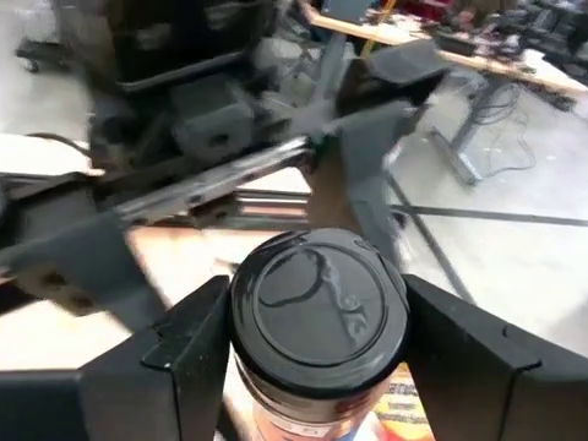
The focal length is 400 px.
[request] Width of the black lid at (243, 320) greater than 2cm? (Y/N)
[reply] Y
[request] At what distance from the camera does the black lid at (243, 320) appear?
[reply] 8.8cm
